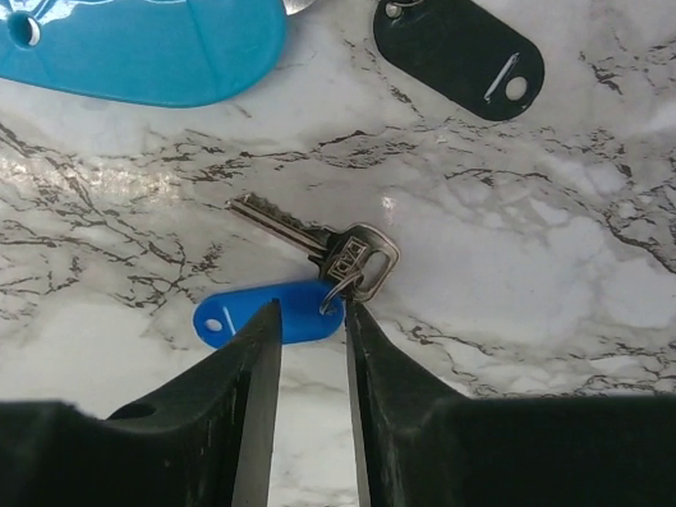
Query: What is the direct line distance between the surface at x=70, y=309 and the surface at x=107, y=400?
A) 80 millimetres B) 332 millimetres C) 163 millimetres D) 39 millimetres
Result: D)
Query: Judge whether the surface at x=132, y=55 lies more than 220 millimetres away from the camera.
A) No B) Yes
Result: A)
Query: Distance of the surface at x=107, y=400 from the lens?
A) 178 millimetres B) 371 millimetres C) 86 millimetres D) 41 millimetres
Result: A)
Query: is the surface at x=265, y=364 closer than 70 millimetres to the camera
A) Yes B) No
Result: B)
